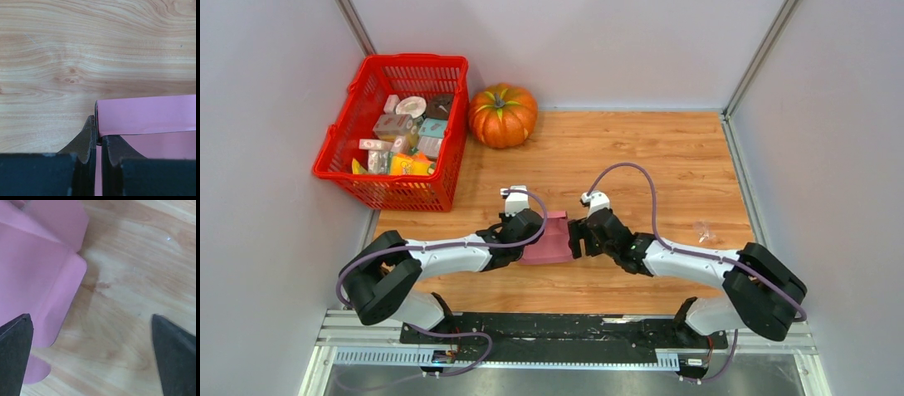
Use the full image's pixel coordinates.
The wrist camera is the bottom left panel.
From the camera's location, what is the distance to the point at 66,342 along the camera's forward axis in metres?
0.194

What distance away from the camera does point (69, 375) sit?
195mm

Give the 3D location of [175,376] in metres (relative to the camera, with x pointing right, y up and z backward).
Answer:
(0.034, -0.034, -0.108)

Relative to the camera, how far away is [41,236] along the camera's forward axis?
7.21 inches

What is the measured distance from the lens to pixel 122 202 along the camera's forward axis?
17.9 centimetres

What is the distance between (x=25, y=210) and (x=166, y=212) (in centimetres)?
10.8

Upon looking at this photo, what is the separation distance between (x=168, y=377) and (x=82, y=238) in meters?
0.112

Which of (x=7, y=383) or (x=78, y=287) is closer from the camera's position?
(x=7, y=383)

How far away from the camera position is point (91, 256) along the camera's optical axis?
18.6cm

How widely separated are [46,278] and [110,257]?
0.051 meters

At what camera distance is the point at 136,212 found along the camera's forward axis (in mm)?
178

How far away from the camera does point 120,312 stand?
185 millimetres

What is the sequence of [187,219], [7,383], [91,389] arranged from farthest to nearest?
[91,389]
[187,219]
[7,383]

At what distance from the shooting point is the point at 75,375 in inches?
7.66

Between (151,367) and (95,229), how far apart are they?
0.368 ft

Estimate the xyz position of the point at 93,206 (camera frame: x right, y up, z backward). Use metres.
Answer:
(-0.003, 0.070, -0.183)

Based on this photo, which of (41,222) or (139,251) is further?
(139,251)

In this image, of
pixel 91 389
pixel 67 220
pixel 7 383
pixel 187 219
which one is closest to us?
pixel 7 383

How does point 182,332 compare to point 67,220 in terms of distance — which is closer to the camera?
point 182,332

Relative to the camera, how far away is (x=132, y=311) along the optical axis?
0.603ft

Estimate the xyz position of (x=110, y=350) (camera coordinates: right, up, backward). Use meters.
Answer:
(0.010, -0.040, -0.189)

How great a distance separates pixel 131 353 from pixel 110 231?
0.093m
